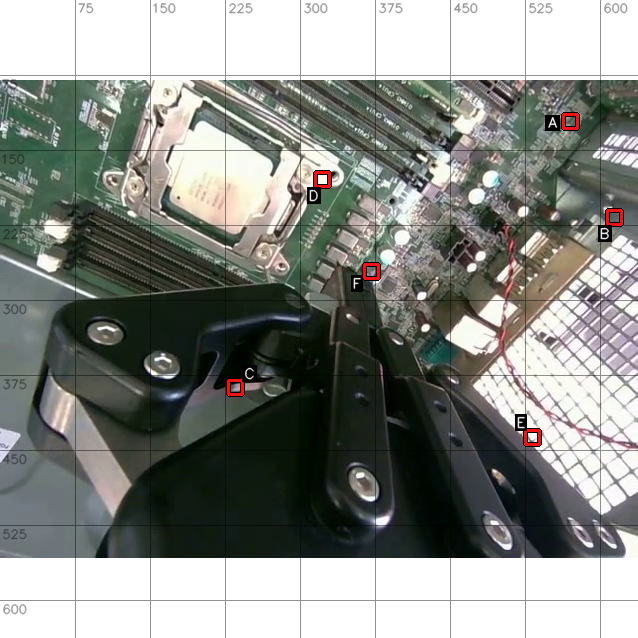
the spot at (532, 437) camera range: 16.7 centimetres
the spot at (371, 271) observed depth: 21.8 centimetres
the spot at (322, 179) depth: 19.2 centimetres
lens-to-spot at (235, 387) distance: 10.6 centimetres
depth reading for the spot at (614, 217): 17.5 centimetres
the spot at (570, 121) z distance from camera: 18.2 centimetres
